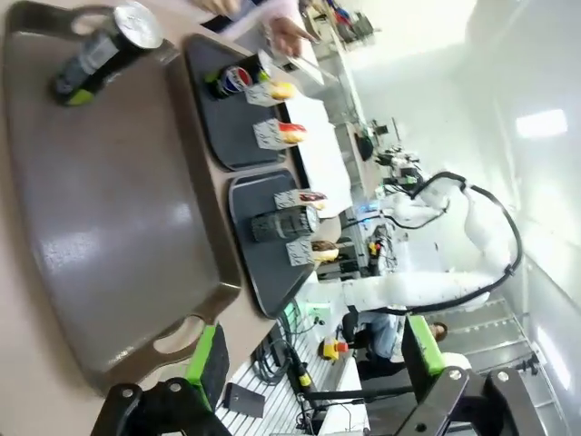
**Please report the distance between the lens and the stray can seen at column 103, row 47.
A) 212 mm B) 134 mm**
A) 212 mm

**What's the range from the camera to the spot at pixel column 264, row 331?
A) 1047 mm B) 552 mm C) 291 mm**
B) 552 mm

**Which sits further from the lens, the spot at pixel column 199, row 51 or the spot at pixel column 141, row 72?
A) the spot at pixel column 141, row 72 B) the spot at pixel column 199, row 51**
B) the spot at pixel column 199, row 51

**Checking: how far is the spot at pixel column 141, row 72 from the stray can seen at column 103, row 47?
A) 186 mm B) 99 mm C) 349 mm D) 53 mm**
A) 186 mm

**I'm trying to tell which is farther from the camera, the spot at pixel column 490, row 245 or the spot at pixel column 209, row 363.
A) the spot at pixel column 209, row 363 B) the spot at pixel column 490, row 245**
B) the spot at pixel column 490, row 245

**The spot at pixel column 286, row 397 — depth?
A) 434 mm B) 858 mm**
B) 858 mm

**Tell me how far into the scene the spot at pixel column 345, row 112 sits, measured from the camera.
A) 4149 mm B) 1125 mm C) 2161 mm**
A) 4149 mm

